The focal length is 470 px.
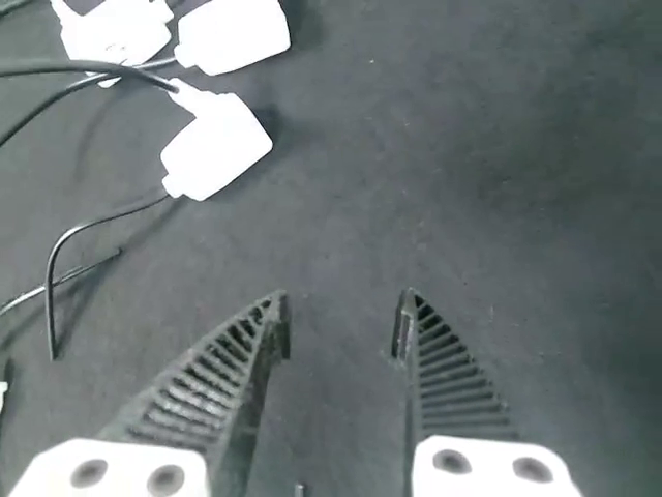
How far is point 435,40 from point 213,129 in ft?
0.357

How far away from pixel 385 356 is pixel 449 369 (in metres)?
0.107

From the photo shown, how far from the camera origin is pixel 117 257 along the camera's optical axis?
25.1 cm

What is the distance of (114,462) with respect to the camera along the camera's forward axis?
74 millimetres

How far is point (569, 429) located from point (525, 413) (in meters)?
0.016

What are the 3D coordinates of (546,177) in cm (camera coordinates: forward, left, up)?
(19.1, -9.0, 2.6)

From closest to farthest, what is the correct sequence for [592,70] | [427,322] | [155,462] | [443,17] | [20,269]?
[155,462] → [427,322] → [592,70] → [443,17] → [20,269]

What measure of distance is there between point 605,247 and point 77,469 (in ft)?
0.610

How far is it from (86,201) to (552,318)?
240 mm

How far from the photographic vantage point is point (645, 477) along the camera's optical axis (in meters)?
0.170

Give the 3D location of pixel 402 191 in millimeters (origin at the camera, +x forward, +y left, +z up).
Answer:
(208, -35, 22)

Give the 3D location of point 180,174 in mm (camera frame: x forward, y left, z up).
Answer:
(230, 71, 33)

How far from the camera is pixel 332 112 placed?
222 mm

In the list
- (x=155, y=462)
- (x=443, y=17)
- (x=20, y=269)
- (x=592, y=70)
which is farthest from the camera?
(x=20, y=269)

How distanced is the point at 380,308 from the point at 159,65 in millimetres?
174

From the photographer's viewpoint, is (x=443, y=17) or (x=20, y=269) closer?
(x=443, y=17)

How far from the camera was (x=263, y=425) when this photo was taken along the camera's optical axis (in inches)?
8.53

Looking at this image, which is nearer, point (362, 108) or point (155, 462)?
point (155, 462)

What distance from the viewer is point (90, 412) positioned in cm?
24.6

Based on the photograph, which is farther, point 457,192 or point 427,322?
point 457,192

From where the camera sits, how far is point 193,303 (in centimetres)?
23.4

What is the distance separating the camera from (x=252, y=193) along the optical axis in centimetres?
23.1

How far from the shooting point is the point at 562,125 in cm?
19.1
